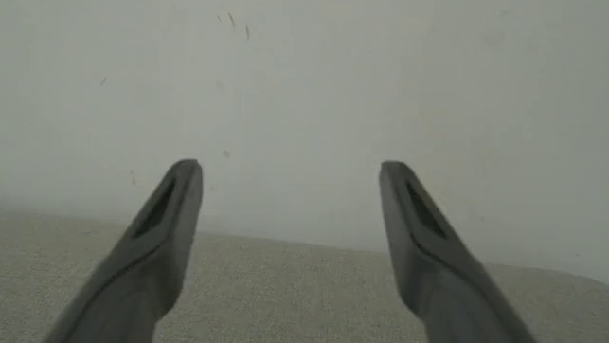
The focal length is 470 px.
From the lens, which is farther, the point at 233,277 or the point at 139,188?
the point at 139,188

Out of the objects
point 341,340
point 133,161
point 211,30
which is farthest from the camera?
point 133,161

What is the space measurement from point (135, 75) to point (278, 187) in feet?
0.720

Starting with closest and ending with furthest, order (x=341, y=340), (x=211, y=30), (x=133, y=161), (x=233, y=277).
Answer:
(x=341, y=340) → (x=233, y=277) → (x=211, y=30) → (x=133, y=161)

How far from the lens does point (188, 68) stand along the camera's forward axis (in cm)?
53.1

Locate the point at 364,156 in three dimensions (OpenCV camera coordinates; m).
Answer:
(0.070, -0.018, 0.558)

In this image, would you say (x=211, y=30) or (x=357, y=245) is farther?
(x=357, y=245)

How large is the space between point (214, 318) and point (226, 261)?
8.0cm

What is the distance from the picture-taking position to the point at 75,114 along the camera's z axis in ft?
1.880

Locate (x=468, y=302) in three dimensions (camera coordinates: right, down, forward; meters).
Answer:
(0.024, 0.019, 0.073)

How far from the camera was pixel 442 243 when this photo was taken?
8.3 centimetres

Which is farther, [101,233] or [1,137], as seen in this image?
[1,137]

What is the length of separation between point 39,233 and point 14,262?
52 mm

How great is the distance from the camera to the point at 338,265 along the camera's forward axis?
0.450 m

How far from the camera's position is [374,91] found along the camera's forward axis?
52.0cm

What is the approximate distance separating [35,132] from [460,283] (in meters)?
0.640

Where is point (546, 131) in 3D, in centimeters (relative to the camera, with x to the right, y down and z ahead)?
(26.7, -4.5, 51.8)

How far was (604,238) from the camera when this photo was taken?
0.563 metres

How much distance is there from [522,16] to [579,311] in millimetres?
283

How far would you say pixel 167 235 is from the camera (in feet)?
0.281

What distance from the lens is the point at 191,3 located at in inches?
19.48

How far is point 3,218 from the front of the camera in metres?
0.479

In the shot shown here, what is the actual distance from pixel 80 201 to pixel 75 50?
21.1 centimetres
